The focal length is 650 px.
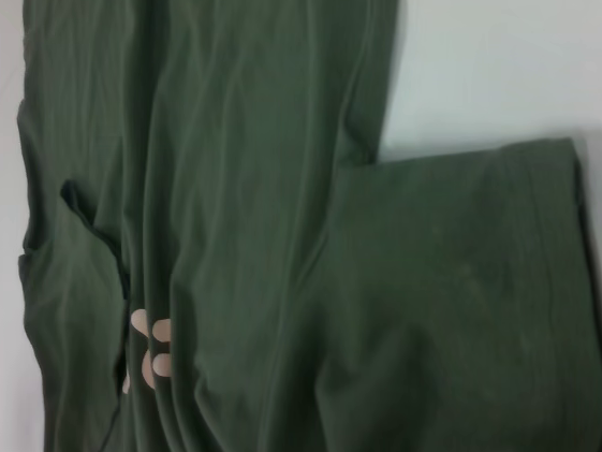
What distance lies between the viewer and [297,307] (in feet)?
0.872

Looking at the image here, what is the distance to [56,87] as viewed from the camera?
0.559 metres

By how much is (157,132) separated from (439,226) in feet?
0.721

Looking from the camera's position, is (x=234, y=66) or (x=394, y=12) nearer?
(x=394, y=12)

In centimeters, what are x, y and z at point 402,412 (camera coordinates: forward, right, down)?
(22.6, 3.5, 6.5)

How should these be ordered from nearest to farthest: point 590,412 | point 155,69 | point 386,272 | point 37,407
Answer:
point 590,412 → point 386,272 → point 155,69 → point 37,407

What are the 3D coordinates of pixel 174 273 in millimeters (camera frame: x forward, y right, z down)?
(365, -71, 27)

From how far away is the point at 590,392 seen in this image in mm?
183

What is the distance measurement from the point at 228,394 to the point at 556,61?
0.675 ft

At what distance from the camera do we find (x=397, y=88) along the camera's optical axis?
24.9cm

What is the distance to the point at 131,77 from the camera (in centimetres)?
39.3

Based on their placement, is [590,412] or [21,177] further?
[21,177]

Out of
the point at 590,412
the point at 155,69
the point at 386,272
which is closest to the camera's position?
the point at 590,412

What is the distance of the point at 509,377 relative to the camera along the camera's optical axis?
200mm

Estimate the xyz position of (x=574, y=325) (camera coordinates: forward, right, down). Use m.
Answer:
(0.186, 0.078, 0.028)

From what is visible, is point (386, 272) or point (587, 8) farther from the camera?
point (386, 272)

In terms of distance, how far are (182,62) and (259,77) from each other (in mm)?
78

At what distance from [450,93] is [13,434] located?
23.11 inches

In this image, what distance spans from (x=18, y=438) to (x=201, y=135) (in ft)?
1.422

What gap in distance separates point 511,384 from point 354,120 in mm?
115

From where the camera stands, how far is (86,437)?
45.4 centimetres

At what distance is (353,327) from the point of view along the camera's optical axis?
245 millimetres

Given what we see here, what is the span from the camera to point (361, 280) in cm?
24.4
